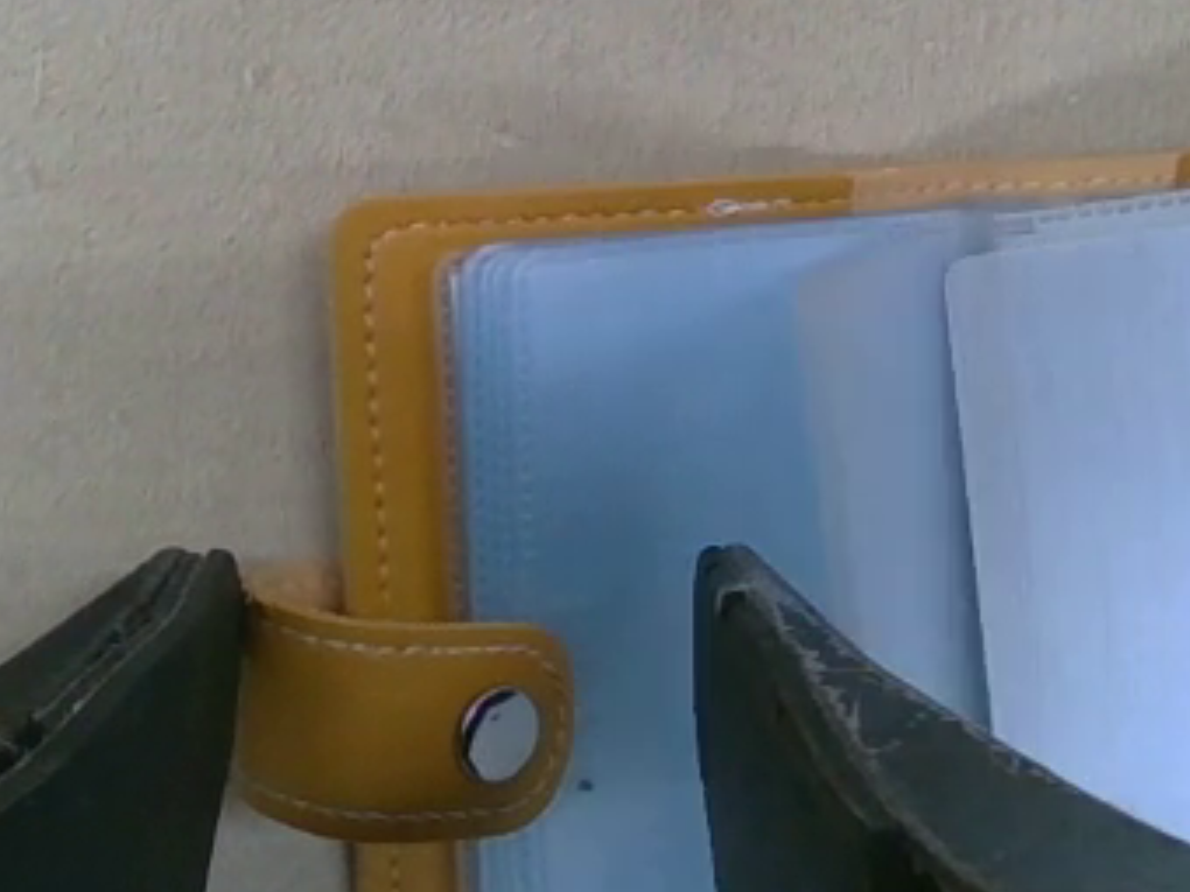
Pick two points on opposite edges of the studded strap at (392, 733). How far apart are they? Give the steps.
True size ≈ 2.3 cm
Edge pixels: (365, 844), (420, 624)
Size in the image = √((420 - 365)² + (844 - 624)²) = 227 px
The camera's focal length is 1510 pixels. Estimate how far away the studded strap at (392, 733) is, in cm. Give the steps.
Depth = focal length · true size / size in the image = 1510 · 2.3 / 227 = 15.3 cm
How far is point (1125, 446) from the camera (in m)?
0.17
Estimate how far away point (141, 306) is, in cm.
15.2
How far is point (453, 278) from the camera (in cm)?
14.8
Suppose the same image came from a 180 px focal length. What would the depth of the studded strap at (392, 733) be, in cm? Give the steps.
Depth = focal length · true size / size in the image = 180 · 2.3 / 227 = 1.8 cm
